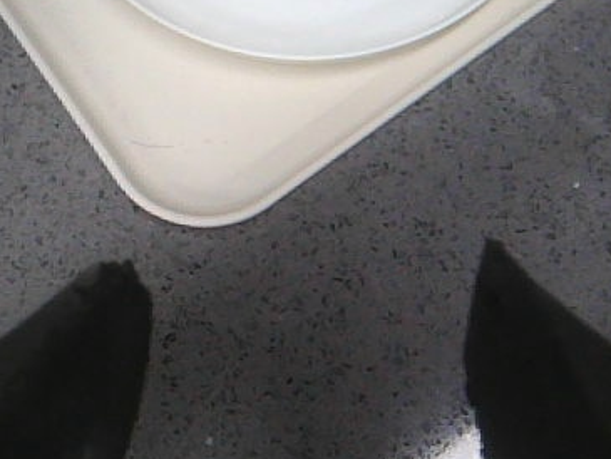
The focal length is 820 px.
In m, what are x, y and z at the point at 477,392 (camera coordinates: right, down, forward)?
(0.024, 0.023, 0.120)

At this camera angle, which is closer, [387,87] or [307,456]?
[307,456]

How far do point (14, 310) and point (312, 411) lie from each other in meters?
0.098

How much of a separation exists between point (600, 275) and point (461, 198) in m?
0.049

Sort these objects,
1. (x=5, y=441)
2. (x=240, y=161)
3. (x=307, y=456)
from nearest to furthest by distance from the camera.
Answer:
1. (x=5, y=441)
2. (x=307, y=456)
3. (x=240, y=161)

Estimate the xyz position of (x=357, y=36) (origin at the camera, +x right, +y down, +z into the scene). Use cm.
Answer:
(1.8, -6.8, 28.2)

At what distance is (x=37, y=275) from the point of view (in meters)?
0.266

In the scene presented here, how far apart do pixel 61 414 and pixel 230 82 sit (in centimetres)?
20.0

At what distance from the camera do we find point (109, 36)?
286mm

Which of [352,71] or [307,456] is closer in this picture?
[307,456]

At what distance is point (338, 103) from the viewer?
279 mm

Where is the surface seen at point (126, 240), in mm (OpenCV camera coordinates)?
(-58, 3, 269)

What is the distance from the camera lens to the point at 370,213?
270mm

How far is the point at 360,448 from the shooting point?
252 millimetres

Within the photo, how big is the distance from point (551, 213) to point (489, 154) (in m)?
0.027

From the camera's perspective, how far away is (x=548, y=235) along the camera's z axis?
0.268 m

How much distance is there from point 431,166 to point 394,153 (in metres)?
0.013

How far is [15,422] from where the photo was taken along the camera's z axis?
0.274ft

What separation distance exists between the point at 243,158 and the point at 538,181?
98 millimetres

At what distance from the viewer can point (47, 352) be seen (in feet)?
0.299

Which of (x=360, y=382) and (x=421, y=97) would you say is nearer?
(x=360, y=382)

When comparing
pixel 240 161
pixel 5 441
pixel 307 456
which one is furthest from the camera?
pixel 240 161

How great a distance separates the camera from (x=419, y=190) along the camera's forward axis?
0.272 m
